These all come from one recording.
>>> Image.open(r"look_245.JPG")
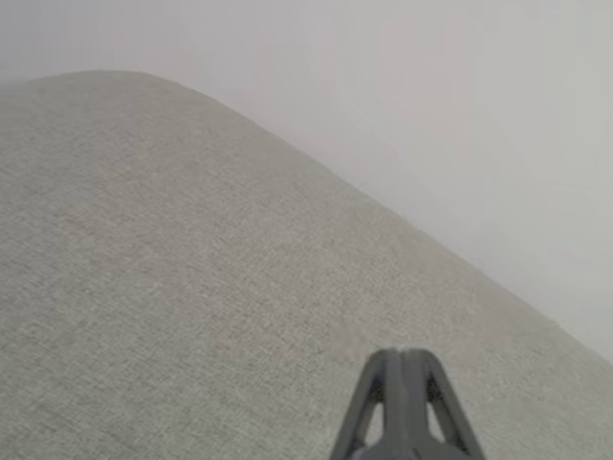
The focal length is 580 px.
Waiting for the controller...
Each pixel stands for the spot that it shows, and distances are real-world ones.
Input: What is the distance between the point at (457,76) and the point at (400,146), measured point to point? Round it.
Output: 9 cm
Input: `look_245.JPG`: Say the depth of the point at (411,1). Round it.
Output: 60 cm
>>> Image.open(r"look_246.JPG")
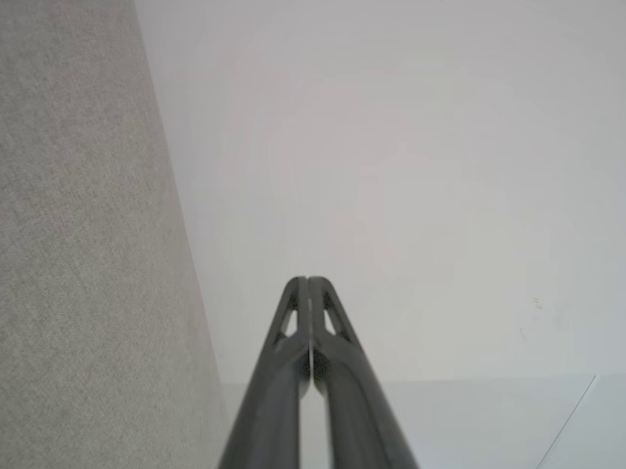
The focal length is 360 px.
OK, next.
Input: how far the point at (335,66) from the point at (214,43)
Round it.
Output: 16 cm
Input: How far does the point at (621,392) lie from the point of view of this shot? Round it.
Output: 76 cm
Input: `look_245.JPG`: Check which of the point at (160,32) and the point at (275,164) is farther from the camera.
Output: the point at (160,32)
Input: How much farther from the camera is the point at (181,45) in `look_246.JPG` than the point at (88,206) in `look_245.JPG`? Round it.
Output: 15 cm
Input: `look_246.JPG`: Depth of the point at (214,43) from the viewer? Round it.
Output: 47 cm
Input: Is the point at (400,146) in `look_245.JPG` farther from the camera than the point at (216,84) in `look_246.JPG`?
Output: yep
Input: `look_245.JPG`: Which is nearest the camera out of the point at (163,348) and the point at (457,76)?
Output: the point at (163,348)
